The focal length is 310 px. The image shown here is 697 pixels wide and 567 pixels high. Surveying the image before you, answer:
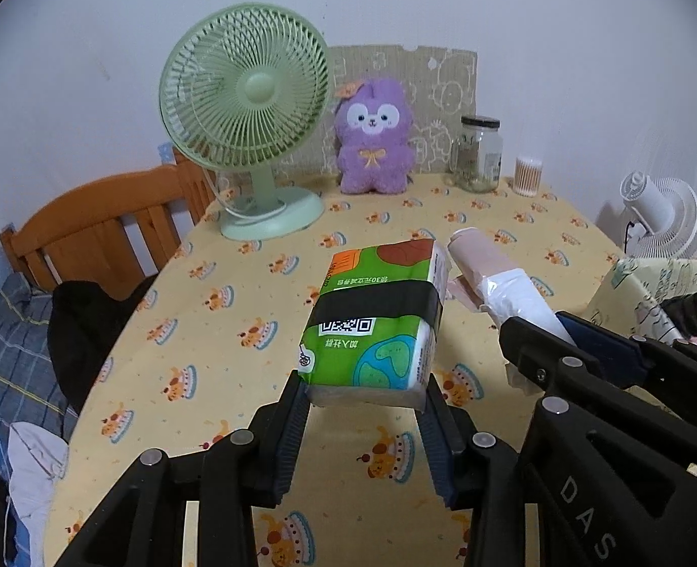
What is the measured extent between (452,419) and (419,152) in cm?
62.9

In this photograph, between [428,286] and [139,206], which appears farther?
[139,206]

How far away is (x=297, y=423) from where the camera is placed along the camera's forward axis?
3.67 inches

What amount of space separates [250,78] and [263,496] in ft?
1.196

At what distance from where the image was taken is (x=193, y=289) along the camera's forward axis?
0.357 m

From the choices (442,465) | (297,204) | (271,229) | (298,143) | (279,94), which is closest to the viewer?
(442,465)

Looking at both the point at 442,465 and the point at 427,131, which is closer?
the point at 442,465

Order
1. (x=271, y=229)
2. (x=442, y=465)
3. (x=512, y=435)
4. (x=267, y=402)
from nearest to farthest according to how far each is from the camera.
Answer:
(x=442, y=465) → (x=512, y=435) → (x=267, y=402) → (x=271, y=229)

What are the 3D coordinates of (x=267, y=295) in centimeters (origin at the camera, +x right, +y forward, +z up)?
(-8.9, 33.6, -1.3)

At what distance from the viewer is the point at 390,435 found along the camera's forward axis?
19.7cm

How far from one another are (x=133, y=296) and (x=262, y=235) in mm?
585

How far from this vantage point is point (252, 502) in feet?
0.206

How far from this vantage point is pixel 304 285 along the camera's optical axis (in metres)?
0.346

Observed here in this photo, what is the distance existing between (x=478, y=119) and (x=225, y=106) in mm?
419

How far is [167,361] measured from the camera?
10.40 inches

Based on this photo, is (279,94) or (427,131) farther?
(427,131)

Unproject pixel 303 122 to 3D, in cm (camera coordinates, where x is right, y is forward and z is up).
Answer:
(-6.1, 37.1, 21.2)

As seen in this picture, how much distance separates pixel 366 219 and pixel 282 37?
0.289m

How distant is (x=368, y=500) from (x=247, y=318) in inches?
8.33

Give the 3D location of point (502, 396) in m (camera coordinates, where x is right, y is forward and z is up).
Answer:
(0.119, 0.209, -0.086)

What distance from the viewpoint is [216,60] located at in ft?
0.852

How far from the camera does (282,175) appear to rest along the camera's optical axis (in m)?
0.634

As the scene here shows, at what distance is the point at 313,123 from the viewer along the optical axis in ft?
1.260
